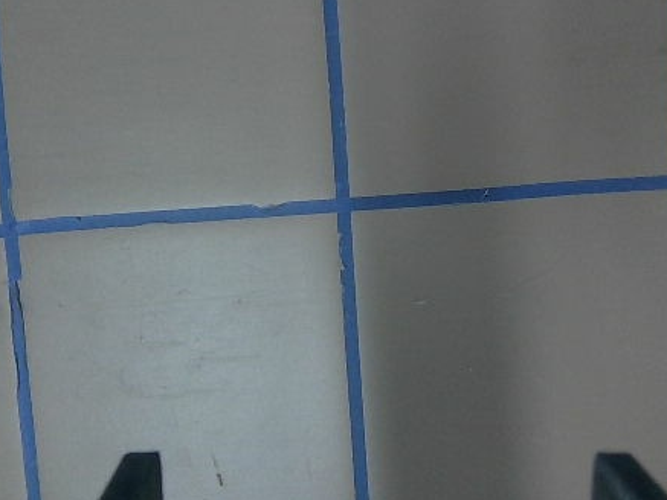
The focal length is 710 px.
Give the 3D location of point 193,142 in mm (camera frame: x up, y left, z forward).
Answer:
(77, 101, 503)

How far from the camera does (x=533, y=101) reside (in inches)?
19.61

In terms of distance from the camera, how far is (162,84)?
19.60 inches

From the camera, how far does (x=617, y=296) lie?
513 mm

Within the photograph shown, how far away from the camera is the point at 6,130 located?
50.2 cm

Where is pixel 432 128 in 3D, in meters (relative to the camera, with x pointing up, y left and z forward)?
(0.087, -0.071, 0.501)

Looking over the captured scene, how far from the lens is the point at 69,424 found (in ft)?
1.723

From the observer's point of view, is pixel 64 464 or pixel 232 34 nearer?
pixel 232 34

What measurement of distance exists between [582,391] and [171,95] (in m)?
0.365

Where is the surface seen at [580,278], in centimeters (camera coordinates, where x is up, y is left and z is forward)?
(-2.0, -17.7, 51.1)

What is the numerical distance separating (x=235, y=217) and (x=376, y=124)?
0.121 meters

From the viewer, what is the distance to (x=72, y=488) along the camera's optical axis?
20.87 inches

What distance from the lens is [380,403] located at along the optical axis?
0.522m

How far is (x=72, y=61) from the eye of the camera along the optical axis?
0.496m

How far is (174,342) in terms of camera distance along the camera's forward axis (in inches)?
20.41

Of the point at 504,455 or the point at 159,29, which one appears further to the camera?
the point at 504,455

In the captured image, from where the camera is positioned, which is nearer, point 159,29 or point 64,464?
point 159,29

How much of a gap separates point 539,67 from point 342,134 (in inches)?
5.77

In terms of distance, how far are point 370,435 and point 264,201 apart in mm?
187

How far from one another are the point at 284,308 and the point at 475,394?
0.152 meters

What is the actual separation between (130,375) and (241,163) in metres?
0.176
